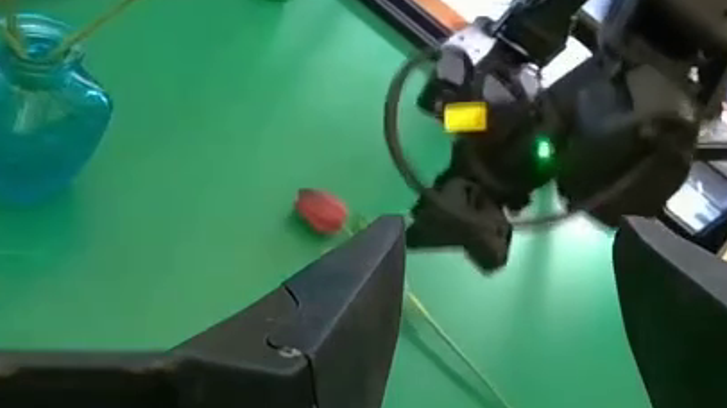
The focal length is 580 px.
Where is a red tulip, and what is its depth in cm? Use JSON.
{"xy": [321, 208], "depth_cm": 48.9}
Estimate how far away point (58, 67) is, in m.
0.34
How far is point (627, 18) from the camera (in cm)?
33.3
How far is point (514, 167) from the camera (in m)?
0.38
